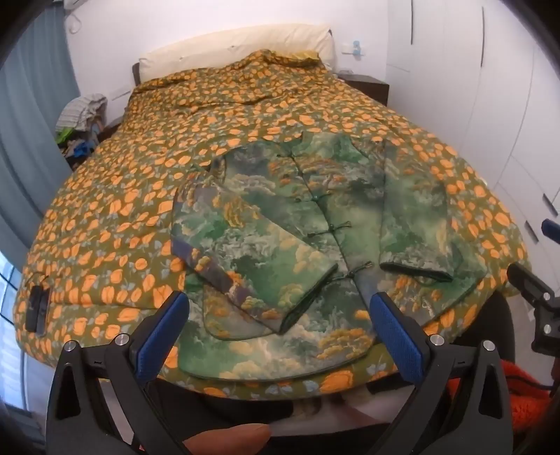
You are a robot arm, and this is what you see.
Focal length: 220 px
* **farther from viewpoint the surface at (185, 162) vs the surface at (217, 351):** The surface at (185, 162)
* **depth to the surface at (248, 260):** 334 mm
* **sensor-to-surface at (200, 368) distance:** 233 mm
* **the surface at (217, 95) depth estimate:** 1092 mm
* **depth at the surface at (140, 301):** 331 mm
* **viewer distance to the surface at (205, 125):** 845 mm
